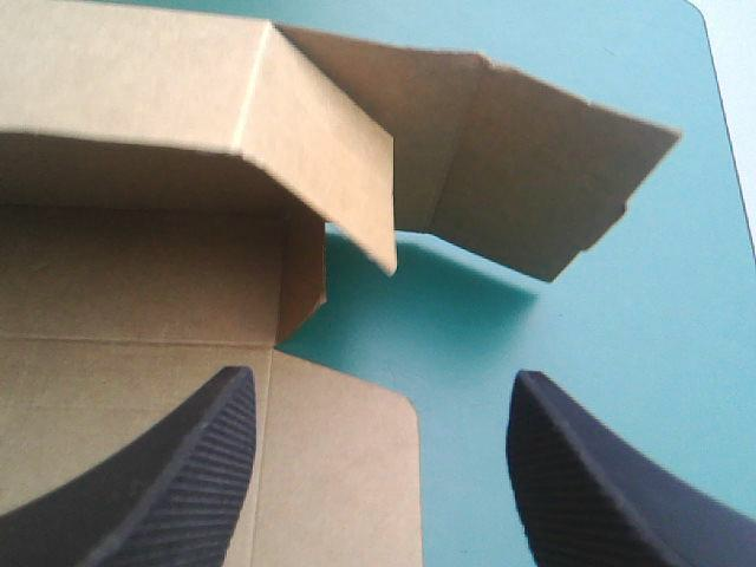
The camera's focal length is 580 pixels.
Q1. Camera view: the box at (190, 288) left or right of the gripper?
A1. Left

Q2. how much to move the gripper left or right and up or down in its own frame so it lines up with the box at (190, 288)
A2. Left: 12.7 cm, then down: 8.6 cm

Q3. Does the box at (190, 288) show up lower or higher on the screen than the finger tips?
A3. Higher

